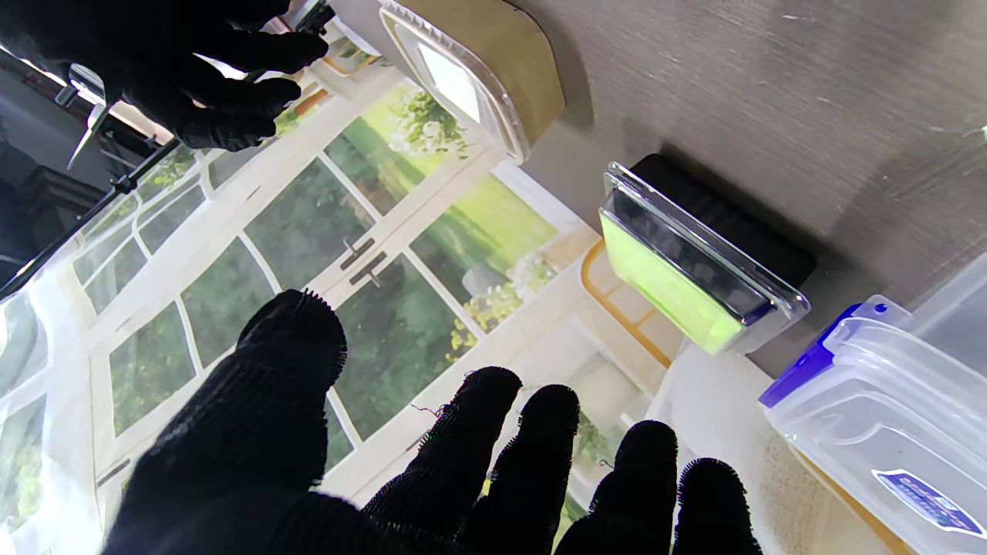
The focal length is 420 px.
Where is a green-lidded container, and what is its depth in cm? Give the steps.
Pixel: (731, 305)
Opposite edges: (600, 210), (774, 336)
Size in the image = √((774 − 600)² + (336 − 210)²) = 215 px
Physical size ≈ 14.1 cm
Depth = focal length × physical size / size in the image = 420 × 14.1 / 215 = 27.5 cm
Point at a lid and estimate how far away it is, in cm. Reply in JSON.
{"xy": [447, 56], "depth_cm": 31.0}
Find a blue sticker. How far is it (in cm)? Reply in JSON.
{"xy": [930, 503], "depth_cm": 19.1}
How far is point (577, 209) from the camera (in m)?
0.568
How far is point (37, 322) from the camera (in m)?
0.859
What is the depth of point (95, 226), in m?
0.936
